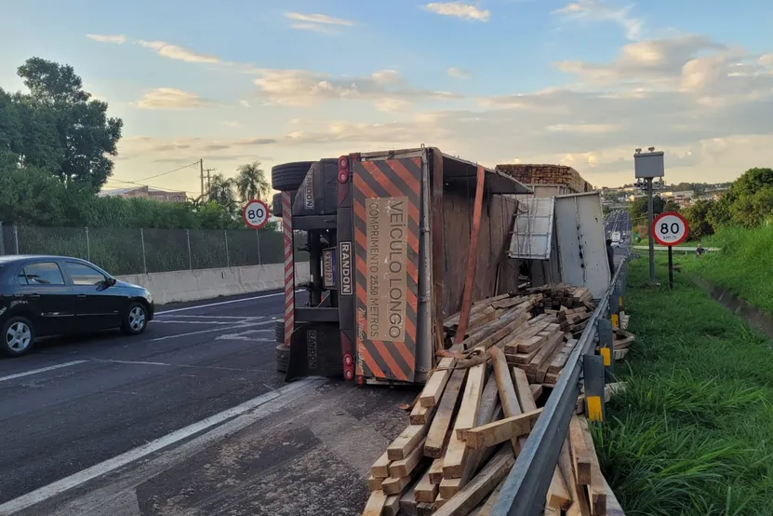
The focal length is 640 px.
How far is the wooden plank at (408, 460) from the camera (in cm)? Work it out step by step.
Opposite edges: (423, 440), (390, 476)
Physical size ≈ 29.3 cm
Apparent size = √((423 − 390)² + (476 − 440)²) = 49 px
Depth = focal length × physical size ÷ apparent size = 640 × 29.3 ÷ 49 = 382.7 cm
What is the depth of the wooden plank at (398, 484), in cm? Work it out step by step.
Opposite edges: (381, 484), (409, 482)
Physical size ≈ 16.5 cm
Apparent size = √((409 − 381)² + (484 − 482)²) = 28 px
Depth = focal length × physical size ÷ apparent size = 640 × 16.5 ÷ 28 = 377.1 cm
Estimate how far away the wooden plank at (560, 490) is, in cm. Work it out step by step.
Opposite edges: (559, 466), (550, 507)
Physical size ≈ 19.9 cm
Apparent size = √((559 − 550)² + (507 − 466)²) = 42 px
Depth = focal length × physical size ÷ apparent size = 640 × 19.9 ÷ 42 = 303.2 cm
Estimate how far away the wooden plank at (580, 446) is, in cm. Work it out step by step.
Opposite edges: (576, 415), (587, 484)
Physical size ≈ 36.6 cm
Apparent size = √((587 − 576)² + (484 − 415)²) = 70 px
Depth = focal length × physical size ÷ apparent size = 640 × 36.6 ÷ 70 = 334.6 cm
